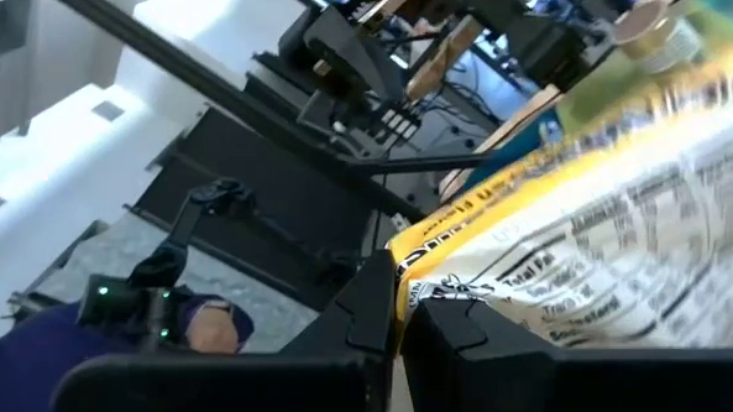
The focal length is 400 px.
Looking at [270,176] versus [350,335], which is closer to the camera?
[350,335]

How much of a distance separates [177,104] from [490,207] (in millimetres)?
4894

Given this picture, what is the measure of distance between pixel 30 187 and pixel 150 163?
996 mm

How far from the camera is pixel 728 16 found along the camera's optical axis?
0.473 metres

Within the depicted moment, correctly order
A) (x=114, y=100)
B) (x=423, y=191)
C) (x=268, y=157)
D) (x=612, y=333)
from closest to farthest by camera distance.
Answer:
(x=612, y=333) < (x=423, y=191) < (x=268, y=157) < (x=114, y=100)

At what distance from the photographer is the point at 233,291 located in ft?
8.824

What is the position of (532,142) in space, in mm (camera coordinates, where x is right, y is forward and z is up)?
(259, 628, 99)

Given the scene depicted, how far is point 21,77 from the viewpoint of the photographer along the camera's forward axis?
3287 mm

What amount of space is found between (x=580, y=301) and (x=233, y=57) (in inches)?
176.48

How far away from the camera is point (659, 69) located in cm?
45.8

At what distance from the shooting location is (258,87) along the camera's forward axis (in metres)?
4.231

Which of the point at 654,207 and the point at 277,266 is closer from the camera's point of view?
the point at 654,207

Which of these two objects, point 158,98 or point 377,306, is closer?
point 377,306

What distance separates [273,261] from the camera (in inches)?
124.11

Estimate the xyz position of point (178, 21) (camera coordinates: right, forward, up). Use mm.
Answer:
(-1829, 3846, 1793)

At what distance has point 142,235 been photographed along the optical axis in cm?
259.3

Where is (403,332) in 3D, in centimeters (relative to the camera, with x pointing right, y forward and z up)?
(0.8, 8.7, -2.7)

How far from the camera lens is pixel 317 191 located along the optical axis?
3.502 meters

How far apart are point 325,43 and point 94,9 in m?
0.576

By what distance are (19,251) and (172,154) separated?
153.2 centimetres

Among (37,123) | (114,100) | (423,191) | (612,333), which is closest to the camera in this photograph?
(612,333)

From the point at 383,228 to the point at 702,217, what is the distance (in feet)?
11.428

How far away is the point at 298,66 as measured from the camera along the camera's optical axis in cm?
26.4
